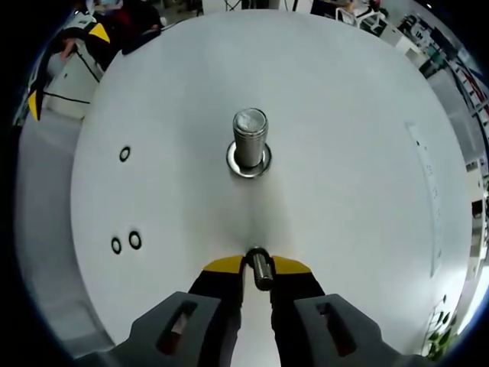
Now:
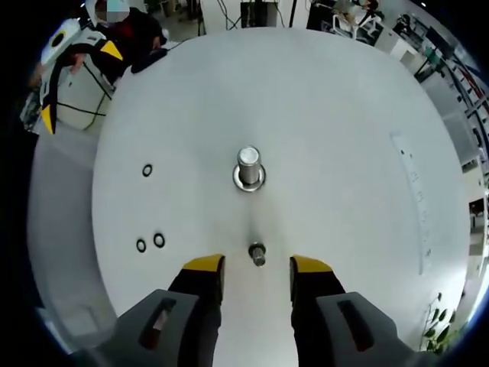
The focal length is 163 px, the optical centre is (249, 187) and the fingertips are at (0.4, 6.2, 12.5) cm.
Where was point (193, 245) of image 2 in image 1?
[175, 248]
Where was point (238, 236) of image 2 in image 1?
[232, 236]
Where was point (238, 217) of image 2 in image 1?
[233, 211]
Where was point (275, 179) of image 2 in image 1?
[281, 164]
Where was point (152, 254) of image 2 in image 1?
[128, 257]
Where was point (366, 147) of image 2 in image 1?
[379, 134]
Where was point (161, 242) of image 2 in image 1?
[137, 243]
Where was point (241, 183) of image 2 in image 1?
[238, 166]
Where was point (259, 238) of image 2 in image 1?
[260, 239]
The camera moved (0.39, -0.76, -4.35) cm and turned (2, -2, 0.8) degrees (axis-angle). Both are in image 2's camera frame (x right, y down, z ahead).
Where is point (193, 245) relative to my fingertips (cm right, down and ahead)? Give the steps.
Match in image 1: (175, 248)
Lens distortion: too large to triangulate
Estimated depth: about 17.2 cm
Right of the camera: about -6.5 cm
Down from the camera: about 6.8 cm
From the fingertips = (right, down, depth) - fingertips = (-6.5, 6.8, 17.2) - (0.4, 6.2, 12.5) = (-6.9, 0.6, 4.7) cm
Between the fingers? no
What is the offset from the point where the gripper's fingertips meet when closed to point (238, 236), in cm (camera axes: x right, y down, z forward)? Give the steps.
Match in image 1: (232, 236)
Lens distortion: small
Without the rotation = (232, 236) rotated by (-2, 2, -0.8) degrees = (238, 242)
Shift in y = 242 - 236 = 6 px, too small to triangulate
Estimated depth: about 17.4 cm
Right of the camera: about -1.3 cm
Down from the camera: about 5.5 cm
From the fingertips = (right, down, depth) - fingertips = (-1.3, 5.5, 17.4) - (0.4, 6.2, 12.5) = (-1.7, -0.7, 4.9) cm
Between the fingers? no
